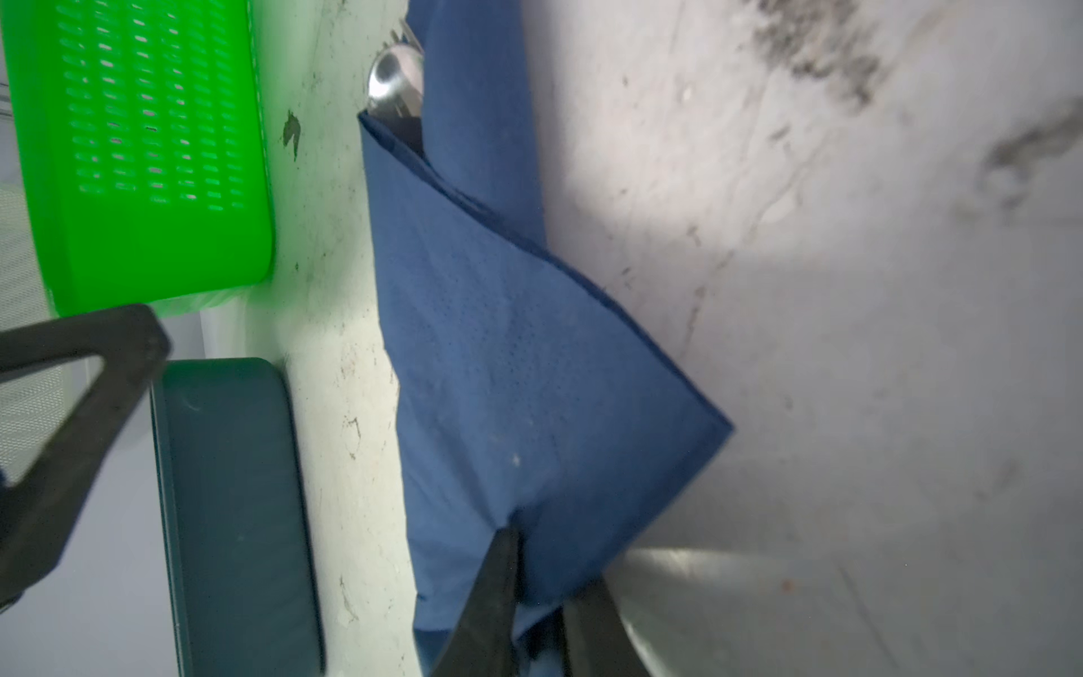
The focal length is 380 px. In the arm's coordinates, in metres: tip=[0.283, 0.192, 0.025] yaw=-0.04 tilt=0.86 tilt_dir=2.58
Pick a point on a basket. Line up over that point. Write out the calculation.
Basket: pixel (133, 78)
Going straight down, the gripper lands at: (556, 528)
Error right in the picture ~ -0.235 m
Error up in the picture ~ 0.165 m
Picture right, in the arm's axes = (cos(yaw), sin(yaw)) = (cos(-0.04), sin(-0.04)) = (0.999, -0.040)
Picture up, in the arm's axes = (-sin(yaw), cos(yaw)) = (0.040, 0.999)
Move = error right * picture right + error up * picture up = -0.235 * (0.999, -0.040) + 0.165 * (0.040, 0.999) = (-0.228, 0.174) m
New position = tip + move = (0.283, 0.192) + (-0.228, 0.174) = (0.055, 0.366) m
Distance to move = sqrt((-0.228)**2 + 0.174**2) = 0.287 m
Lined up already (within 0.02 m)? 0.287 >= 0.02, so no
